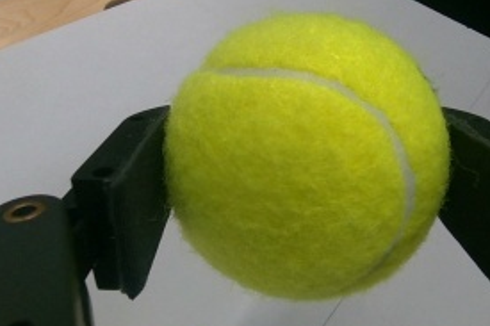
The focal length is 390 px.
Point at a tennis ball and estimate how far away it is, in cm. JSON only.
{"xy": [309, 139], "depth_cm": 7.6}
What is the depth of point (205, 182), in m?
0.086
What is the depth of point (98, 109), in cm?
26.7
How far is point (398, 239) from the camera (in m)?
0.087
